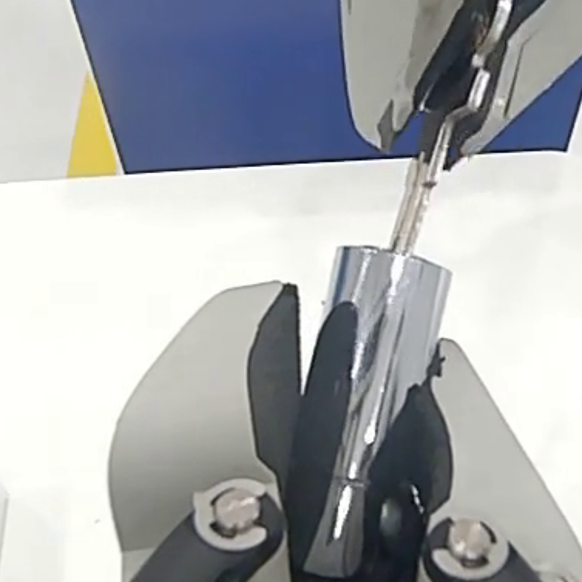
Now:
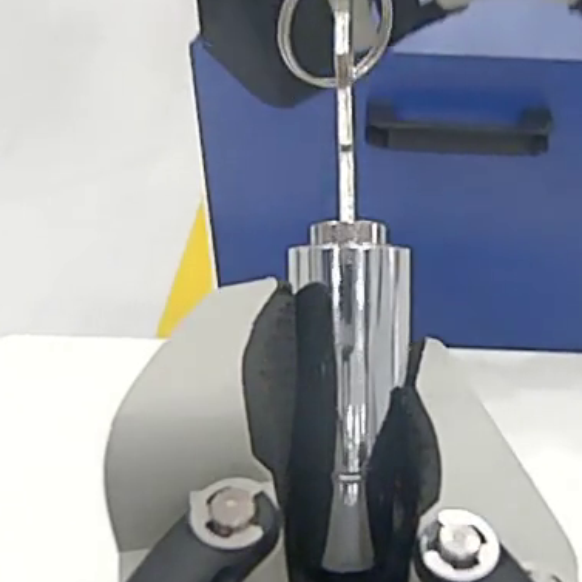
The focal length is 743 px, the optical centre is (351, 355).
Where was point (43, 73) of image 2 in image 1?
out of view
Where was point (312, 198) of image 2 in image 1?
out of view
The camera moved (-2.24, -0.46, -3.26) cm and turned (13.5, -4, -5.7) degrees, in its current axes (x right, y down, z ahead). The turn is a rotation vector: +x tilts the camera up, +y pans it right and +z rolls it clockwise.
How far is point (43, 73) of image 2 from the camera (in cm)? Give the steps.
In image 1: out of view, so can't triangulate
Depth by eye ≈ 248.2 cm
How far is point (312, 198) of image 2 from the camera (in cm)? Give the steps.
In image 1: out of view, so can't triangulate
Depth by eye ≈ 60.5 cm
